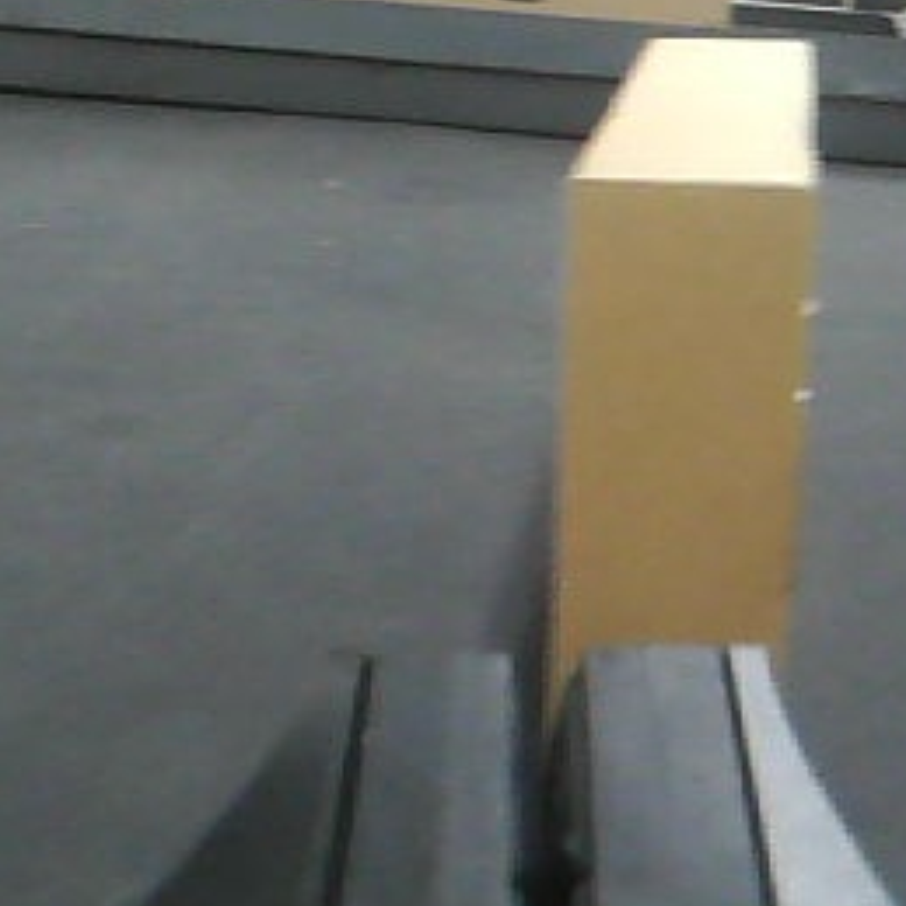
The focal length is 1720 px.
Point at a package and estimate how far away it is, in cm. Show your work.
Pixel: (697, 173)
Endpoints: (564, 371), (805, 382)
Apparent size = √((805 − 564)² + (382 − 371)²) = 241 px
Physical size ≈ 5.3 cm
Distance = focal length × physical size ÷ apparent size = 1720 × 5.3 ÷ 241 = 37.8 cm
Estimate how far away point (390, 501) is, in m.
0.567
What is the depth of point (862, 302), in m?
0.810
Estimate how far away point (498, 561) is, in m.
0.531
